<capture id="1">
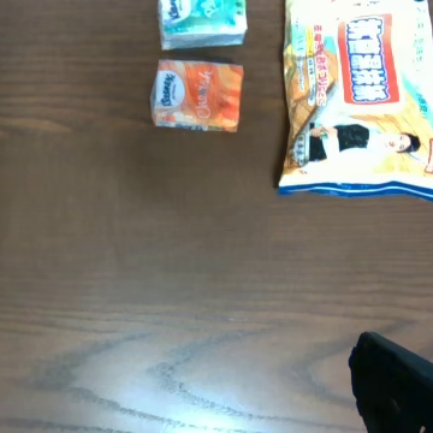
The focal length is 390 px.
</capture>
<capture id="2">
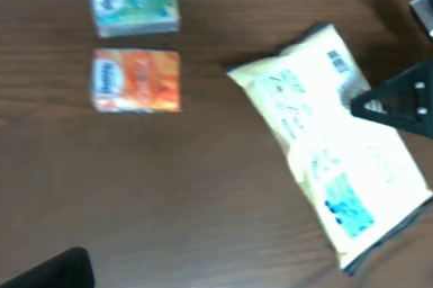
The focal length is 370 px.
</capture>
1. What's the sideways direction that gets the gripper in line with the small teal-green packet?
left
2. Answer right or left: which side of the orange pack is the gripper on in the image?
right
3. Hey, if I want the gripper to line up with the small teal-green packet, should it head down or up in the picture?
up
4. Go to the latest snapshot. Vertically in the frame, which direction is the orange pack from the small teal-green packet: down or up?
down
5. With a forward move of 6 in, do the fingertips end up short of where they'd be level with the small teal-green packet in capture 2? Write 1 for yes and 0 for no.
1
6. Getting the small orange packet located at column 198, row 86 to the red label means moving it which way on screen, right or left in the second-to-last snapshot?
right
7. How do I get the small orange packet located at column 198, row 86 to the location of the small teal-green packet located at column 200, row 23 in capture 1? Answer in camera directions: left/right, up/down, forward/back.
0.1 in to the right, 2.2 in up and 0.2 in forward
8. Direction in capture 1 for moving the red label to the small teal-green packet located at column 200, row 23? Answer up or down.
up
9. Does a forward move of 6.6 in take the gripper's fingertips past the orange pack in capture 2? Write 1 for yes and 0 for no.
0
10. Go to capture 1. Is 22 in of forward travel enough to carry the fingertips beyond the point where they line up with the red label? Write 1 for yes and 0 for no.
1
